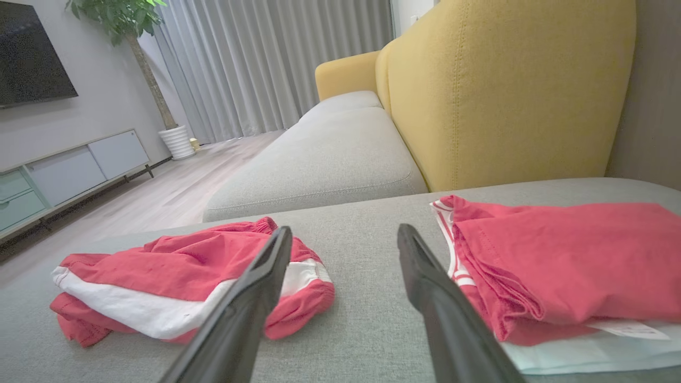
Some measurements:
What's the camera's distance to pixel <417, 301>? Report lengths in centimetres. Reply in plain English.
The distance between the camera and pixel <417, 301> comes out to 8.2 centimeters.
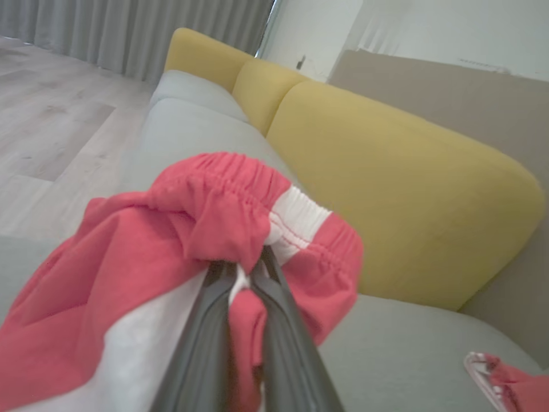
What's the camera's distance to the yellow backrest located at <391, 189>? Report lengths in centimetres. Reply in plain English.
The distance between the camera and the yellow backrest located at <391, 189> comes out to 72.6 centimeters.
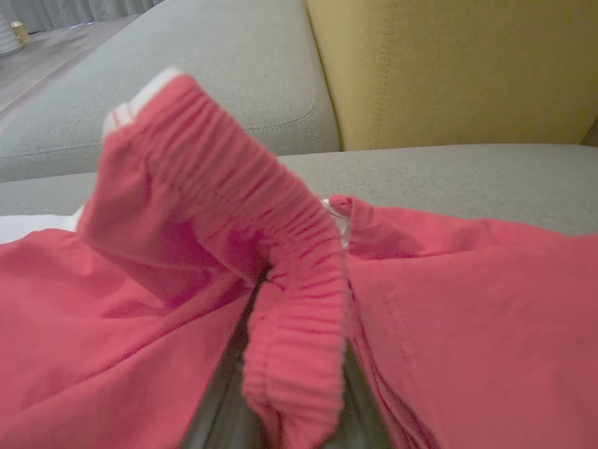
What's the camera's distance to pixel <375, 216>? Report lengths in centimetres. Reply in plain English.
The distance between the camera and pixel <375, 216> comes out to 15.9 centimeters.
